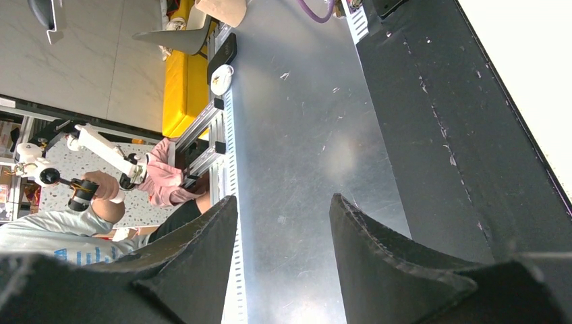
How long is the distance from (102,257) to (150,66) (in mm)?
2299

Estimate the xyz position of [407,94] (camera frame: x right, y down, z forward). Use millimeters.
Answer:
(146, -84, 349)

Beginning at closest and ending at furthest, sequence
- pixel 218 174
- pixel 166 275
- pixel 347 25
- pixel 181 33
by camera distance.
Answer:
pixel 166 275, pixel 347 25, pixel 218 174, pixel 181 33

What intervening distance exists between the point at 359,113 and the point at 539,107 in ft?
0.631

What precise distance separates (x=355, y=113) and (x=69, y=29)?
9.362ft

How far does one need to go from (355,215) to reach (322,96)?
1.239 ft

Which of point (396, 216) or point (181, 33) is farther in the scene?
point (181, 33)

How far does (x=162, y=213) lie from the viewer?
226.5 cm

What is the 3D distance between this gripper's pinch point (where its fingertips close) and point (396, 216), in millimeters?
228

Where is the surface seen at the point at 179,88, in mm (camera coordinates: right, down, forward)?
(-897, -639, 2429)

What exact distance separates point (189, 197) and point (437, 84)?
77.7 cm

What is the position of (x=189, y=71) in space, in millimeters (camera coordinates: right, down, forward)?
(-817, -789, 2458)

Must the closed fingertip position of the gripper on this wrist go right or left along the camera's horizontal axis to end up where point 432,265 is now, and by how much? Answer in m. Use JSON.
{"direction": "right", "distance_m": 0.033}

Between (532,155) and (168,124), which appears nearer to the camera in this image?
(532,155)

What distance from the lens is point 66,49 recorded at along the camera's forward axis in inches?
88.79

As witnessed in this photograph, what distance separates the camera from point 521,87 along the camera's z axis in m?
0.262

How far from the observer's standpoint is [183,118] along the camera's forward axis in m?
2.325

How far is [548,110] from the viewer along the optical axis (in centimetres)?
24.5

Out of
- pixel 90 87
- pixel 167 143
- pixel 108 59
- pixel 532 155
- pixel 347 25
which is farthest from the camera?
pixel 108 59

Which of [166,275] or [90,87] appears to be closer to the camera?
[166,275]

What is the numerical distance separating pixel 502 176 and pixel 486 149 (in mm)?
29

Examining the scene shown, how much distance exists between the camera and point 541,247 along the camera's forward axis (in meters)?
0.233

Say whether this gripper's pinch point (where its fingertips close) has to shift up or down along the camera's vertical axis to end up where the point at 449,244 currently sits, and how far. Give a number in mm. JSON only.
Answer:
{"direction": "down", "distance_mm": 61}

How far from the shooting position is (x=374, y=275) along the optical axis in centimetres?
7.7

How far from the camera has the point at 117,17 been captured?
2.676 m

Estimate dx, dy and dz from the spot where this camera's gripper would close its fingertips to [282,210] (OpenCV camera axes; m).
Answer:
(-0.004, 0.059, 0.339)

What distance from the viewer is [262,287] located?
0.490 m
